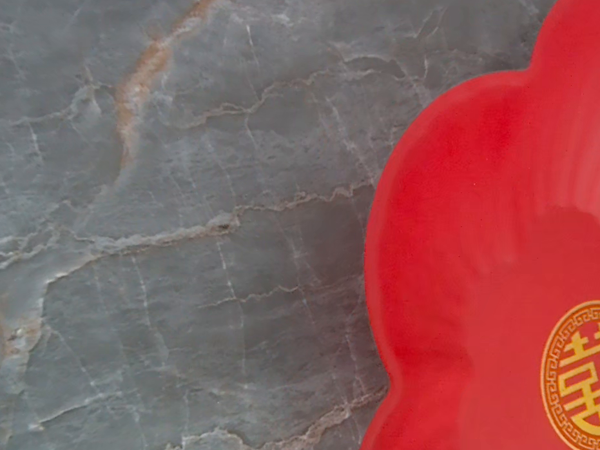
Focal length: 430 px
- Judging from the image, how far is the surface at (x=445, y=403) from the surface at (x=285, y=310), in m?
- 0.060m
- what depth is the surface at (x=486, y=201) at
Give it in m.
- 0.144m
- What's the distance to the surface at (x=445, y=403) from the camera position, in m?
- 0.132m
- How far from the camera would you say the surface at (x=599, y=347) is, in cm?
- 15.3cm
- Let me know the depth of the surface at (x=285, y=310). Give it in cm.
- 14.6cm
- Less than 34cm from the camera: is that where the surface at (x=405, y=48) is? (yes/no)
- yes
